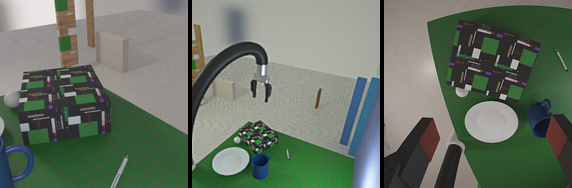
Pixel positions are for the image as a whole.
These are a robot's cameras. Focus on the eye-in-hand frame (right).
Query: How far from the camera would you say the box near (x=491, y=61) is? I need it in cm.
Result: I'd say 29.7 centimetres.
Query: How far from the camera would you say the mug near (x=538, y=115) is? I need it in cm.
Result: I'd say 35.5 centimetres.
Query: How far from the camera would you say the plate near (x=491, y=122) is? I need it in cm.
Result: I'd say 46.6 centimetres.
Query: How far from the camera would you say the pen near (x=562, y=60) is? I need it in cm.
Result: I'd say 32.8 centimetres.
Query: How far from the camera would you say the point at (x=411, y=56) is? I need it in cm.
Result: I'd say 113.2 centimetres.
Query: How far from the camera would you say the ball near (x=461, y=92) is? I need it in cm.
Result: I'd say 38.3 centimetres.
